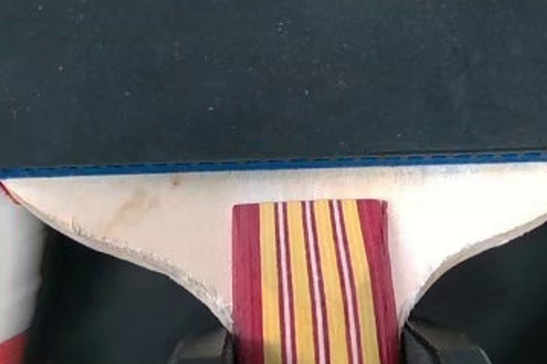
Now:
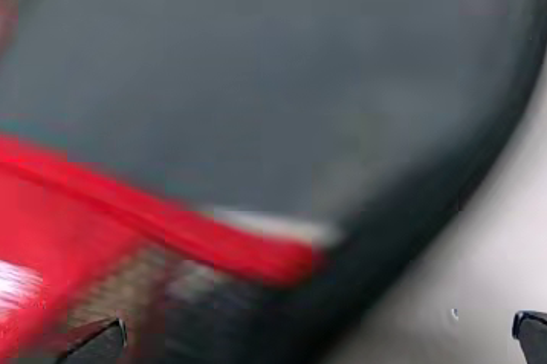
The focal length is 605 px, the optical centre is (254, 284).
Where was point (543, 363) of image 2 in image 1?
on the gripper
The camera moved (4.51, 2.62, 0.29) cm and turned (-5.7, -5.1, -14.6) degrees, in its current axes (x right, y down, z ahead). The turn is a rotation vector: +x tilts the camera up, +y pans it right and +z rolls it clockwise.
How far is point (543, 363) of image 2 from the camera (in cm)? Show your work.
Same point in image 1: it moves with the camera, so can't triangulate
Estimated depth ≈ 9.6 cm
